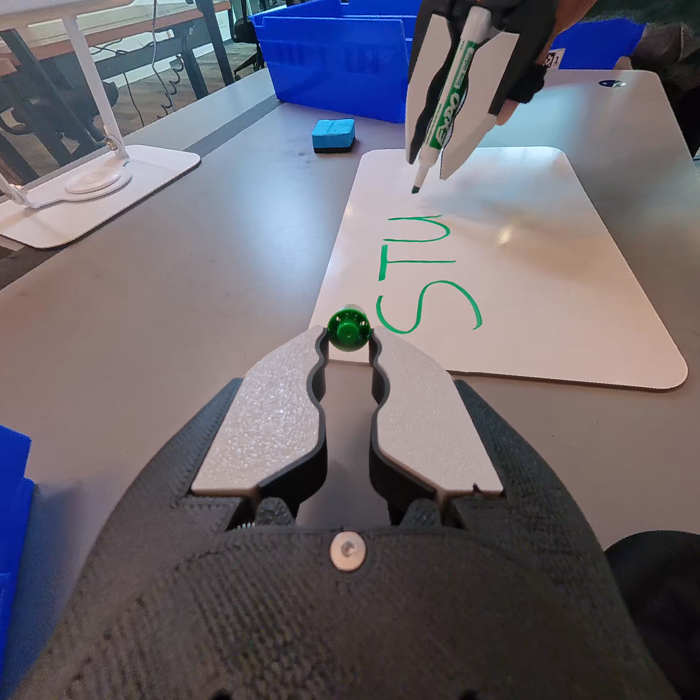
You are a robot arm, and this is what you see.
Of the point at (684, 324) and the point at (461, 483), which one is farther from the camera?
The point at (684, 324).

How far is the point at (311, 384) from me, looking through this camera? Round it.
4 inches.

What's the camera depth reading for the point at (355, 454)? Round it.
6 inches.

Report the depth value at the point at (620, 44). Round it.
21 inches.

